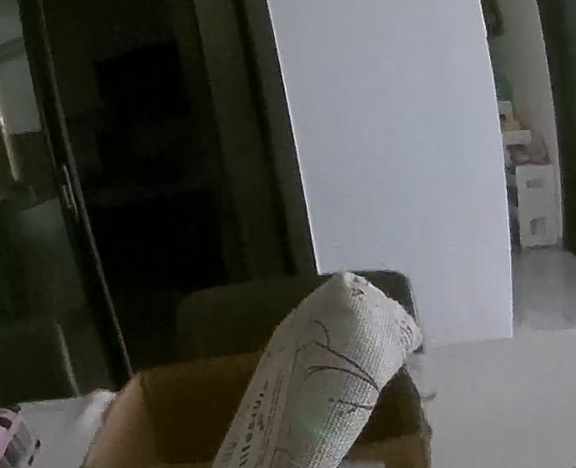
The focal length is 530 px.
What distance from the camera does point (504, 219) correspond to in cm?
149.9

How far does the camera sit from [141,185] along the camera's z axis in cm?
169.6

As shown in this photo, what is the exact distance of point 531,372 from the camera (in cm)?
60.9

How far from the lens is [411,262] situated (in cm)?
153.8

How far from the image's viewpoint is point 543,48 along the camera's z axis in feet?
10.472

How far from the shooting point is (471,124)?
56.94 inches

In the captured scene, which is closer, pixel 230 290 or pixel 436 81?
pixel 230 290

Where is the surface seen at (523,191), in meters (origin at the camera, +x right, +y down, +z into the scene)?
(1.628, -0.358, 3.406)

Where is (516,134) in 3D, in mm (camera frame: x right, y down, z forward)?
(1668, -802, 3601)

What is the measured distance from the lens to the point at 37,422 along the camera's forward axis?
69.8 centimetres

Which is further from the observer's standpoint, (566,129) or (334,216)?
(566,129)

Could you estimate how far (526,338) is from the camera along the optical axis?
69.7 cm

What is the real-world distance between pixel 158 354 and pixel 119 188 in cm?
61.1

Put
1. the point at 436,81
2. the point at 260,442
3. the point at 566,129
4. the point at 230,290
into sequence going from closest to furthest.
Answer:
1. the point at 260,442
2. the point at 230,290
3. the point at 436,81
4. the point at 566,129

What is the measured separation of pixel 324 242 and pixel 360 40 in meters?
0.602

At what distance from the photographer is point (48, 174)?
5.459 ft

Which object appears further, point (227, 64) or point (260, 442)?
point (227, 64)

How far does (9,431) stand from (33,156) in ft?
5.649

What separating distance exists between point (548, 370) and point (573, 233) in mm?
3212

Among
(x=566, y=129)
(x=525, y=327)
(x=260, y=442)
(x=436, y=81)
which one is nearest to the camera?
(x=260, y=442)

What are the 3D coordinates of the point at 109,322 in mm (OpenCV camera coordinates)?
(-629, 298, 1756)

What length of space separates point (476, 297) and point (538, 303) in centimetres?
132.6

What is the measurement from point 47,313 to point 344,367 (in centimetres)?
190.3
